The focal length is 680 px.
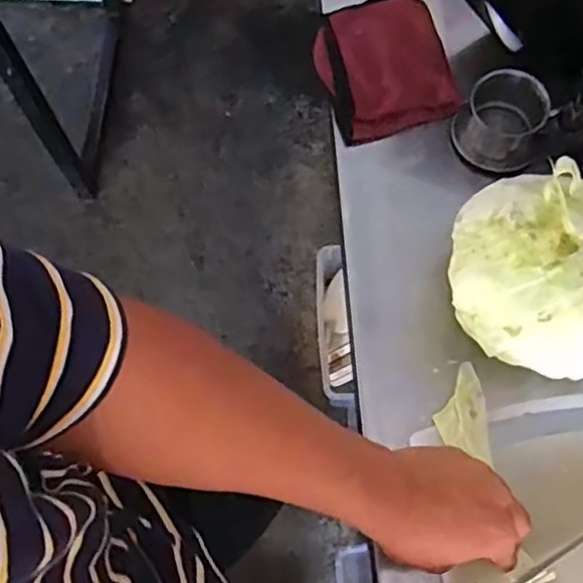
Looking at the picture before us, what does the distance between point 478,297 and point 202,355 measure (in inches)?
9.84

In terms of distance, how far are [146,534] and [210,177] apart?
3.928 ft

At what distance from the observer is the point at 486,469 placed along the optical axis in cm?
48.2

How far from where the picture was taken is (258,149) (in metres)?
1.59

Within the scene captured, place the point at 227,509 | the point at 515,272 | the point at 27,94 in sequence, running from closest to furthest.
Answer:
the point at 515,272 < the point at 227,509 < the point at 27,94

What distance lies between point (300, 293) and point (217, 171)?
35.7 cm

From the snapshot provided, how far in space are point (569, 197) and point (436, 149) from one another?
188 mm

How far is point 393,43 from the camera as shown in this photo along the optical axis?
70.7 cm

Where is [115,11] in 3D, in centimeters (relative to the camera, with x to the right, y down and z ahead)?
(-44.0, -70.0, 173.4)

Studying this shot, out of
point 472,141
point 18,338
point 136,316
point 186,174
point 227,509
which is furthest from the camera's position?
point 186,174

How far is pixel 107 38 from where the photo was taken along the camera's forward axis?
1727 millimetres

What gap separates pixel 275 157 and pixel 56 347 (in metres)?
1.33

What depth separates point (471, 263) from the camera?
53.2 cm

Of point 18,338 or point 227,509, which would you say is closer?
point 18,338

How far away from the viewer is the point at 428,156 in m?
0.69

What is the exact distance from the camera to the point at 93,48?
67.19 inches

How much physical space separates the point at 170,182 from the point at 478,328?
115.9 cm

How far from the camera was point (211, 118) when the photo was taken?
1649mm

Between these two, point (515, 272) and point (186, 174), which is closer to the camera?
point (515, 272)

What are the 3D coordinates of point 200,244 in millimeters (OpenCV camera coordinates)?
(-205, -105, 1554)

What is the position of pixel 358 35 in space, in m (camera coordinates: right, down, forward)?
(0.070, -0.266, 0.712)

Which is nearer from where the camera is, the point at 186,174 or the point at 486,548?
the point at 486,548

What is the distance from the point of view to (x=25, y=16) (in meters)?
1.72
